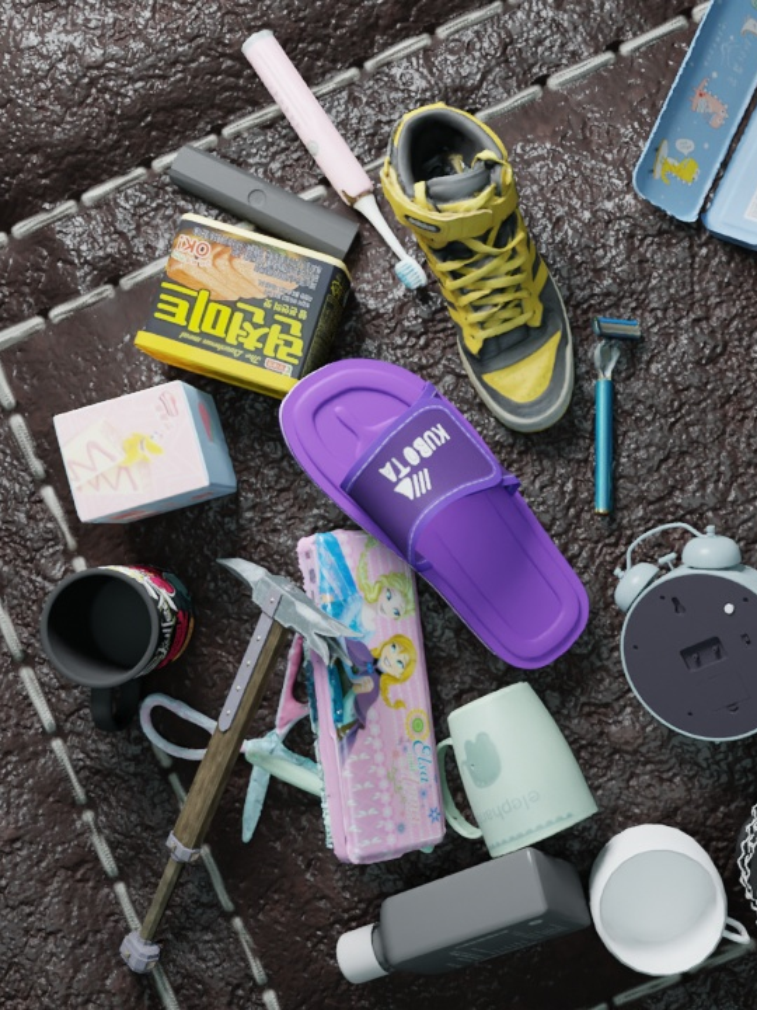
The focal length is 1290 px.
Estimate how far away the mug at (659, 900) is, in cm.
90.9
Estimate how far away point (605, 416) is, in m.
0.930
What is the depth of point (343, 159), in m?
0.936
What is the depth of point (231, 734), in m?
0.907
